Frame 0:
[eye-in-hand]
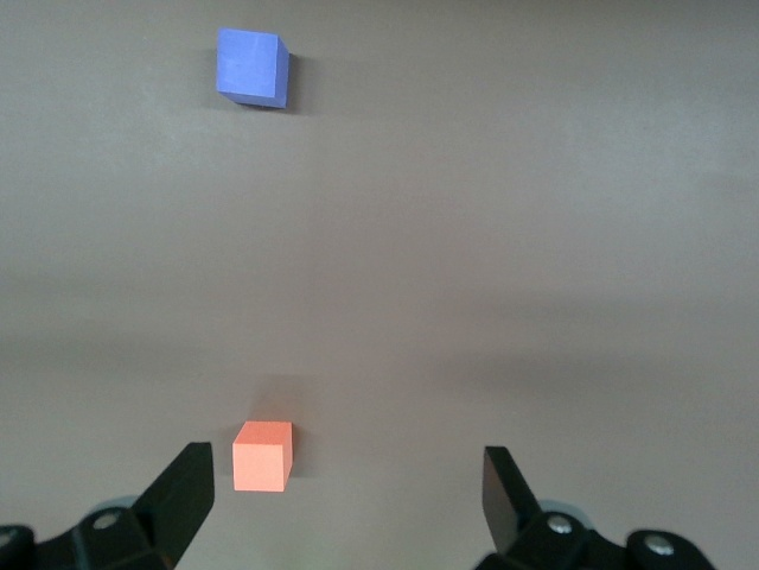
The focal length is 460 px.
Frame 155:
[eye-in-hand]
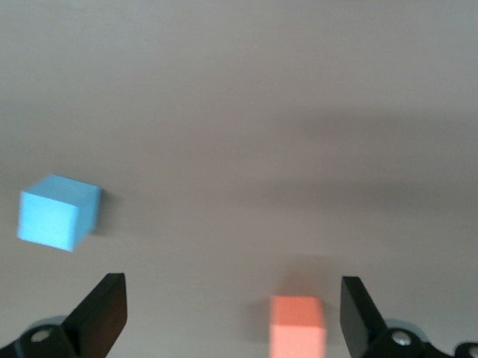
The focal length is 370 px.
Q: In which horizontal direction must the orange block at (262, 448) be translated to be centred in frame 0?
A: Right.
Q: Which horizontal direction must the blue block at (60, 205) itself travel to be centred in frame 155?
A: Right.
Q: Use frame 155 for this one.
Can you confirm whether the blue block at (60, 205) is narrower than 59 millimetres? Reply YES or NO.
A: NO.
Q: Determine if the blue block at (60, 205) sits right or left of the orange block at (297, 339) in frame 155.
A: Left.
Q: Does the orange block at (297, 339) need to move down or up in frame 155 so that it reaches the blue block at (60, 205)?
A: Up.
